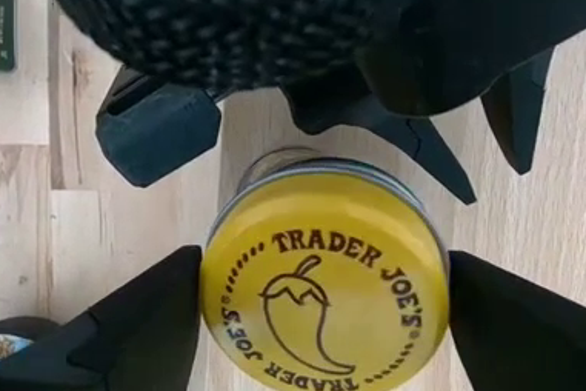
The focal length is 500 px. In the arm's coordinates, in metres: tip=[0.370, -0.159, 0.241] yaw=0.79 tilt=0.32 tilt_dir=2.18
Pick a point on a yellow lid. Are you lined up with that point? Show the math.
Yellow lid: pixel (325, 296)
Going straight down, the gripper lands at: (326, 269)
Gap right in the image ≈ -0.003 m
Gap up in the image ≈ -0.001 m
Image right, in the arm's axes = (cos(yaw), sin(yaw)) = (cos(0.79), sin(0.79)) = (0.704, 0.710)
Image up, in the arm's axes = (-sin(yaw), cos(yaw)) = (-0.710, 0.704)
Move = gap right × image right + gap up × image up = -0.003 × (0.704, 0.710) + (-0.001) × (-0.710, 0.704) = (-0.001, -0.003) m
Target = tip + move = (0.370, -0.159) + (-0.001, -0.003) = (0.369, -0.162) m
Length of the move = √((-0.001)² + (-0.003)²) = 0.003 m
Lined up (within 0.02 m)? 0.003 < 0.02, so yes
